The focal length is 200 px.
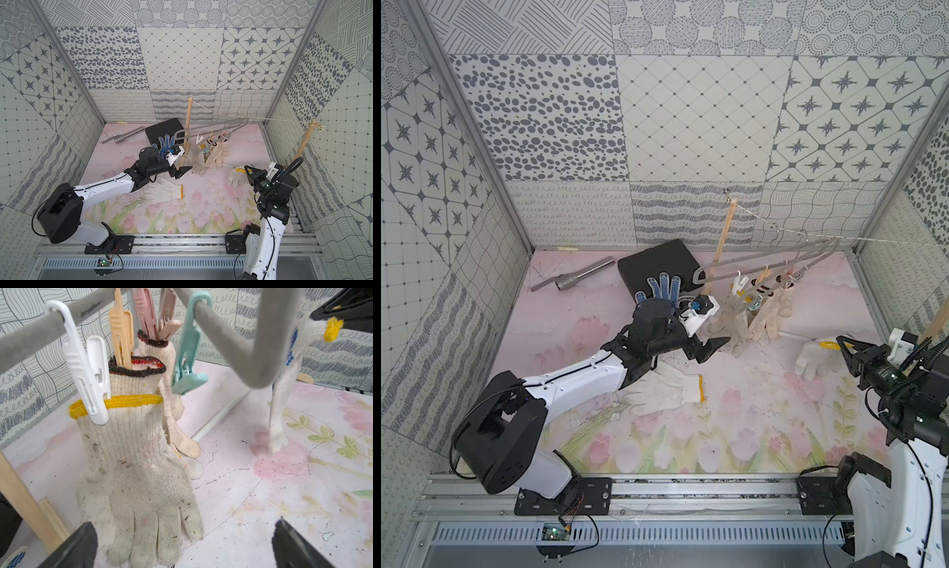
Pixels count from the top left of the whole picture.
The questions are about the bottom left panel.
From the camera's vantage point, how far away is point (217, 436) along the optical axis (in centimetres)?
40.9

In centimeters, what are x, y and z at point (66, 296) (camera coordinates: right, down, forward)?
(-28.4, -29.1, 46.9)

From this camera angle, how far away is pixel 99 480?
0.198 m

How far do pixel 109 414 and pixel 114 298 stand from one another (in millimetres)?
92

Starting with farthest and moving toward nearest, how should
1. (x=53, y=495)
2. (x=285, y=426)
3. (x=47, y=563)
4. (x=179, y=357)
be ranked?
(x=285, y=426)
(x=53, y=495)
(x=179, y=357)
(x=47, y=563)

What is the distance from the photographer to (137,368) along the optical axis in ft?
0.676

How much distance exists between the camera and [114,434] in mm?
168

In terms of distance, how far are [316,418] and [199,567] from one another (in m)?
0.358

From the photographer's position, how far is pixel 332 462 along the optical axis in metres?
0.358

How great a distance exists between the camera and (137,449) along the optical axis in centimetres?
18.3

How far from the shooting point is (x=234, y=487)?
1.099ft

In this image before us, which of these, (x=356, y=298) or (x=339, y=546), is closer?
(x=356, y=298)

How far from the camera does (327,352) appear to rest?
0.530 metres

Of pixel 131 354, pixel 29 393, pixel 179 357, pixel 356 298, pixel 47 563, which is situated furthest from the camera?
pixel 29 393

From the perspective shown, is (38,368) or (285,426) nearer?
(285,426)

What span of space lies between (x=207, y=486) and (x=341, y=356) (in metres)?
0.485

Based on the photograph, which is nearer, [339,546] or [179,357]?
[179,357]

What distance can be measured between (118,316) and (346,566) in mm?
367

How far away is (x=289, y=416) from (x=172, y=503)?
0.319m

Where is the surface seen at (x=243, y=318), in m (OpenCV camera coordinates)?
(0.160, -0.290, 0.565)

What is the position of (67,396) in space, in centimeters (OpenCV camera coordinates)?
(-31.5, -7.8, 53.5)

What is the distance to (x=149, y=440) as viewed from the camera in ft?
0.585

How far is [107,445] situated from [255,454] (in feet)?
0.918
